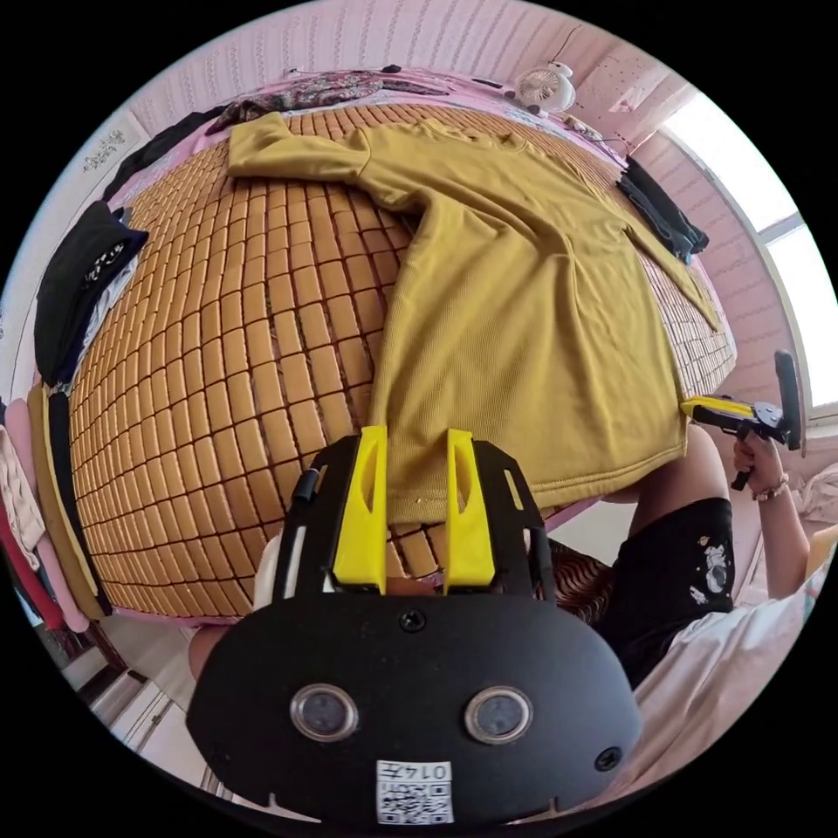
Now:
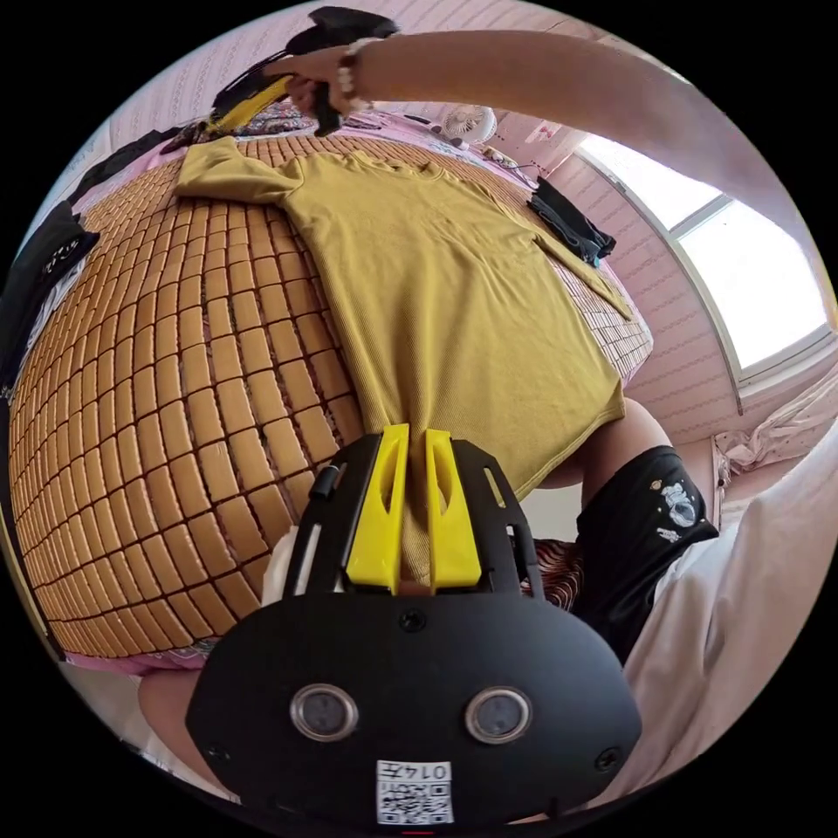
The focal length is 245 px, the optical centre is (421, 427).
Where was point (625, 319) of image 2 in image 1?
[712, 330]
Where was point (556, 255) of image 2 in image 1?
[646, 248]
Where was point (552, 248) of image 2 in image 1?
[642, 240]
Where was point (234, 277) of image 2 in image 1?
[291, 263]
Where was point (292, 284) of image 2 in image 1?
[351, 272]
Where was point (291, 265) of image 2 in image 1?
[351, 251]
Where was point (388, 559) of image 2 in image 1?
moved
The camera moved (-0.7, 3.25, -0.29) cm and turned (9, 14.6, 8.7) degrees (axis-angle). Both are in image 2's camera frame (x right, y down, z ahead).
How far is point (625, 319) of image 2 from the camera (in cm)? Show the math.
Same point in image 1: (712, 330)
Lens distortion: too large to triangulate
Depth by eye ≈ 50.0 cm
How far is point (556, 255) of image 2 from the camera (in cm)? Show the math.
Same point in image 1: (646, 248)
Lens distortion: too large to triangulate
Depth by eye ≈ 37.9 cm
